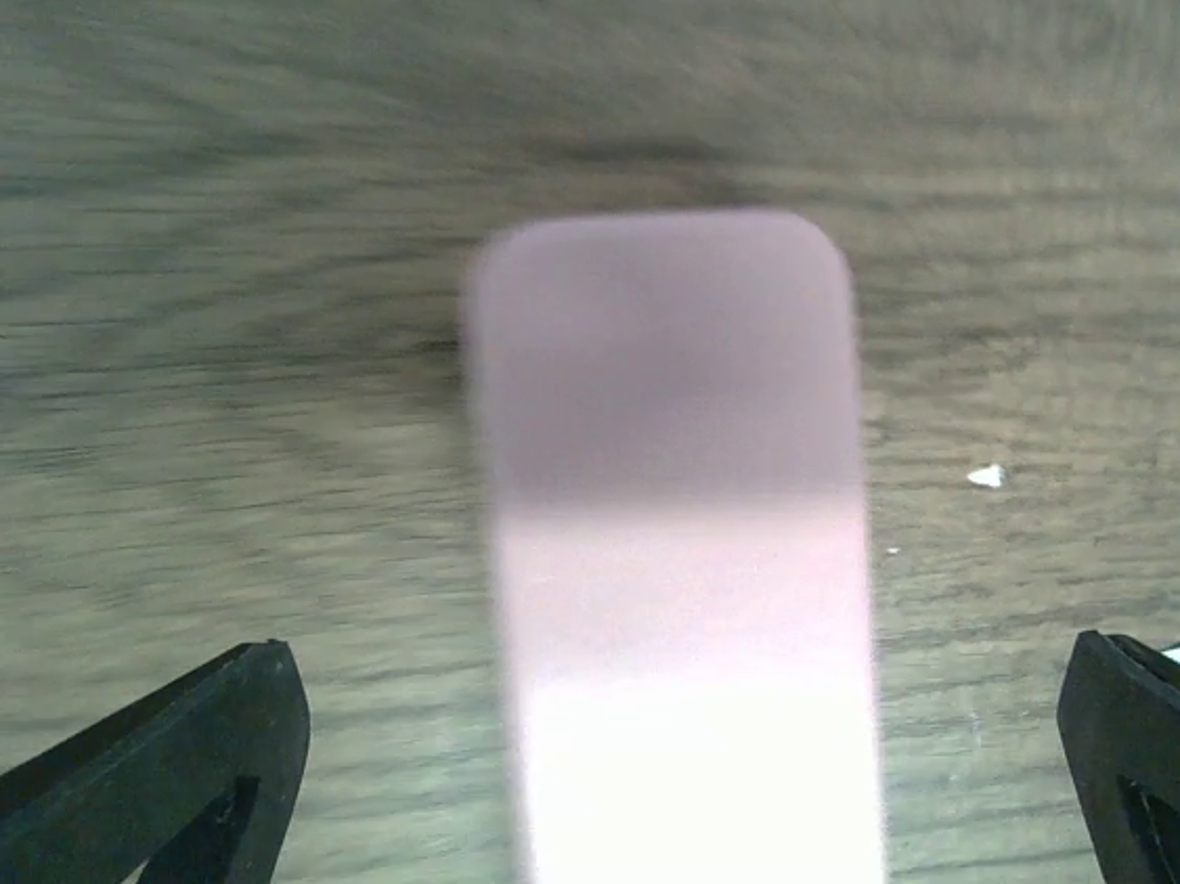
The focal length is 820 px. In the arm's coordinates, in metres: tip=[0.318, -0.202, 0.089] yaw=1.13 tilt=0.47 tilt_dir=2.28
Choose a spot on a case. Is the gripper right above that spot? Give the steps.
Case: pixel (667, 510)
Where the gripper would land: (628, 586)
Offset right in the image ~ 0.007 m
Offset up in the image ~ 0.013 m
Image right, in the arm's axes = (cos(yaw), sin(yaw)) = (cos(1.13), sin(1.13)) = (0.427, 0.904)
Image up, in the arm's axes = (-sin(yaw), cos(yaw)) = (-0.904, 0.427)
Move = offset right * image right + offset up * image up = 0.007 * (0.427, 0.904) + 0.013 * (-0.904, 0.427) = (-0.009, 0.012) m
New position = tip + move = (0.318, -0.202) + (-0.009, 0.012) = (0.309, -0.190) m
Distance to move = sqrt((-0.009)**2 + 0.012**2) = 0.015 m
Lined up (within 0.02 m)? 0.015 < 0.02, so yes
